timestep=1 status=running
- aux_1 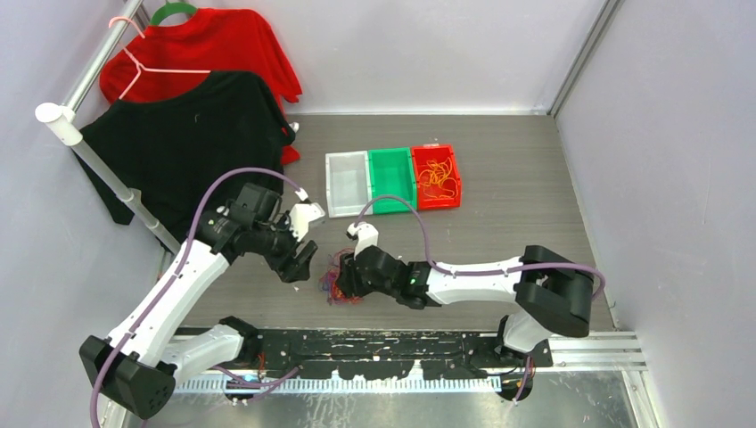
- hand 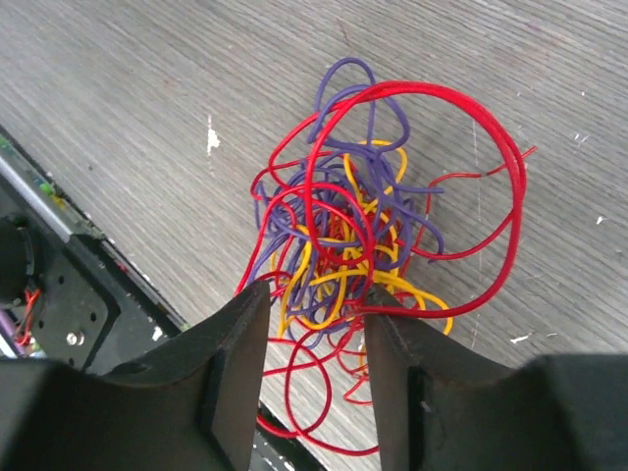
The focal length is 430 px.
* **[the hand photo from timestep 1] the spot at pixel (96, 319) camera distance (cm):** 27.9
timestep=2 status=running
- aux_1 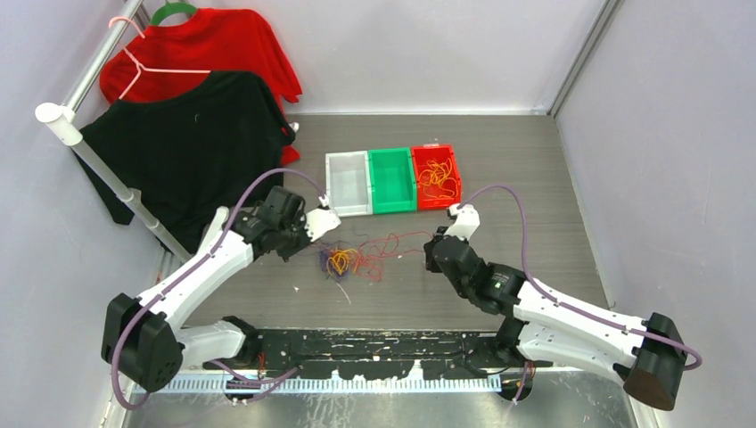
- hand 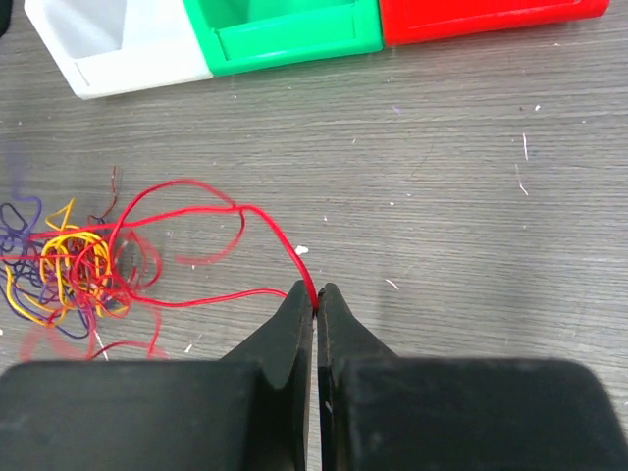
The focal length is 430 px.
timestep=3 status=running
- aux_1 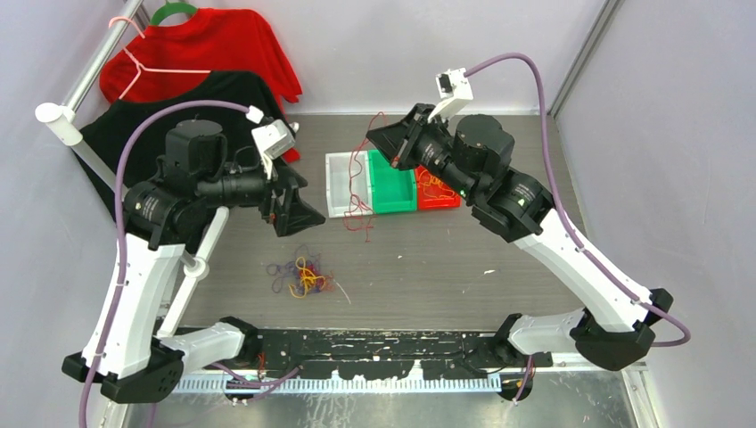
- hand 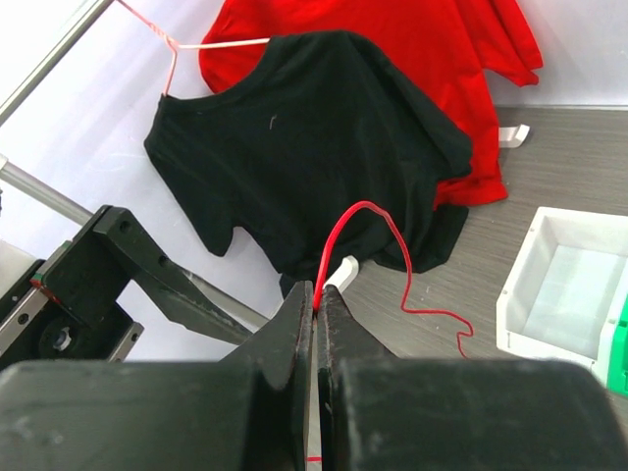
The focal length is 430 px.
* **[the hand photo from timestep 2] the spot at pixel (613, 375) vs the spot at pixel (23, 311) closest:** spot at pixel (613, 375)
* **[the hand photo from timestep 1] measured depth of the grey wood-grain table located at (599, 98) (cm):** 16.4
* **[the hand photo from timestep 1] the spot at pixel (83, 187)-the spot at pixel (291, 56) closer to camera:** spot at pixel (291, 56)
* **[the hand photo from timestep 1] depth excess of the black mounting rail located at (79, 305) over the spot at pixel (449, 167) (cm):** 9.6
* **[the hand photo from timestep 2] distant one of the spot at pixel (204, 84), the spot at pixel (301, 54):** spot at pixel (204, 84)
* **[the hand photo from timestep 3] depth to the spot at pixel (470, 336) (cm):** 57.9
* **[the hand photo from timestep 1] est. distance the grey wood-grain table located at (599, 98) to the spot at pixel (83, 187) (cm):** 30.7
